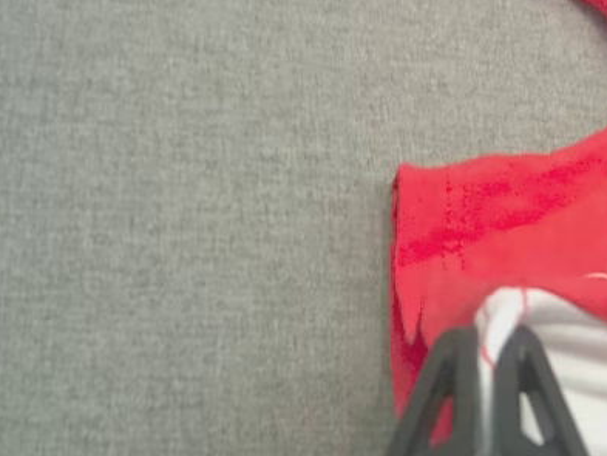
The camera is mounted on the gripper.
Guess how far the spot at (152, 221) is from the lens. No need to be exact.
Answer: about 20 centimeters
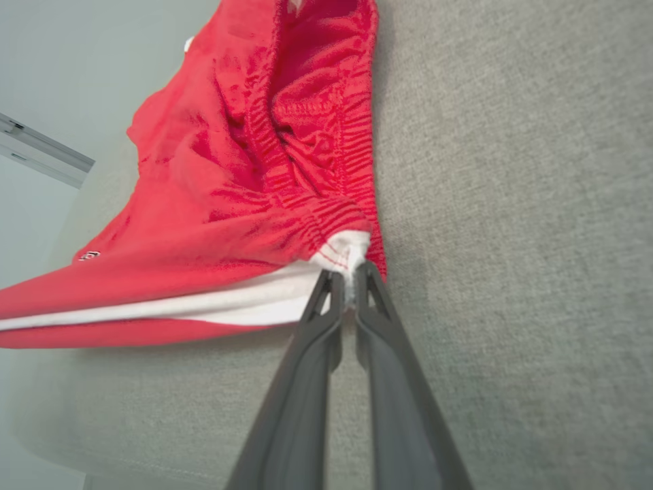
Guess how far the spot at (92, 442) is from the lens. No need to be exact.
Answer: about 24 centimeters
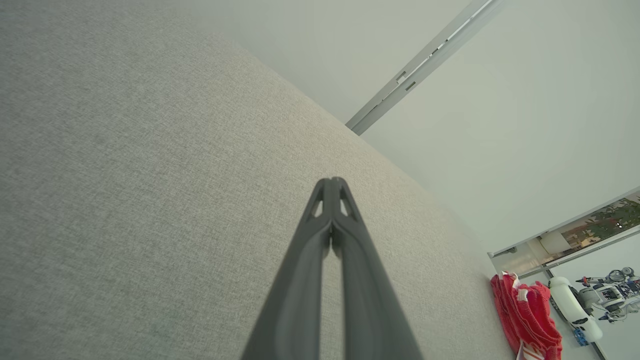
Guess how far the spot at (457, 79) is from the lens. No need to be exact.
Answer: about 73 centimeters
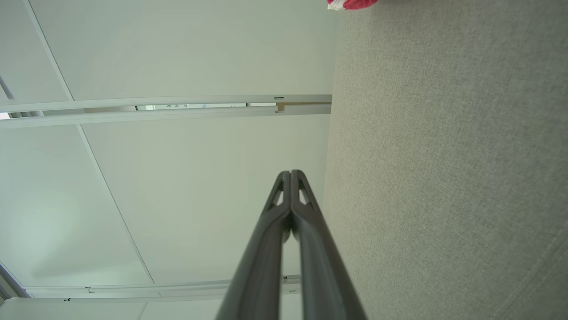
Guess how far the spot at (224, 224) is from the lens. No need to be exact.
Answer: about 101 centimeters
